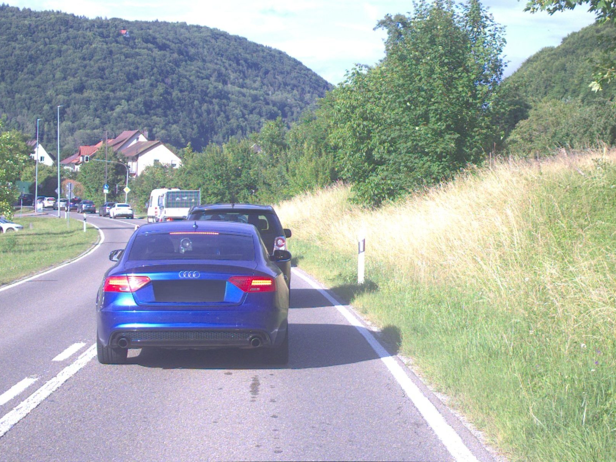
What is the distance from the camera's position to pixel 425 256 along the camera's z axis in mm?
25109

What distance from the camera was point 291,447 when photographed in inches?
331

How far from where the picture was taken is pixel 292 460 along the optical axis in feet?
26.1

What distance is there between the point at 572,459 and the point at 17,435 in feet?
12.3

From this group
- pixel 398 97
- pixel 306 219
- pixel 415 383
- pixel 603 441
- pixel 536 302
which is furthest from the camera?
pixel 306 219

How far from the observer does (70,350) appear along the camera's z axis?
14.1 m

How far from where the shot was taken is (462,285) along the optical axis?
19.5 metres

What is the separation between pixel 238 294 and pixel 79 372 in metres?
1.70

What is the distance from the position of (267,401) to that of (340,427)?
3.99 feet

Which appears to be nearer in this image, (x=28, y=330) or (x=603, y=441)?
(x=603, y=441)

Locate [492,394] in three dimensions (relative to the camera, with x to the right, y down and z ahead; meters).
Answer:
(1.41, 1.24, 10.04)

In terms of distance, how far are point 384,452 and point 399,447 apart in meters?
0.15

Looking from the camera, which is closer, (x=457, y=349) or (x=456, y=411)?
(x=456, y=411)

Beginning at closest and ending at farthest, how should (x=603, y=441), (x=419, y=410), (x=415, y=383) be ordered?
(x=603, y=441), (x=419, y=410), (x=415, y=383)

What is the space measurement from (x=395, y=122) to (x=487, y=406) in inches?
1713

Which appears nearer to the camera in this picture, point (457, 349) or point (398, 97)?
point (457, 349)

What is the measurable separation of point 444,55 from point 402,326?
30347 mm

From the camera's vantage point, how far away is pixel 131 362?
39.8 ft

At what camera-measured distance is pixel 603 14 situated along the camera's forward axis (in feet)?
51.6

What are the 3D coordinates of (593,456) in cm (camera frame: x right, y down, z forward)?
(154, 121, 714)

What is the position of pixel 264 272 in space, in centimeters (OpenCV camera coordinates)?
(-39, 36, 1183)

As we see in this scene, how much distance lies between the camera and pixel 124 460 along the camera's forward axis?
7.94m

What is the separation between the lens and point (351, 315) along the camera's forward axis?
1914 cm
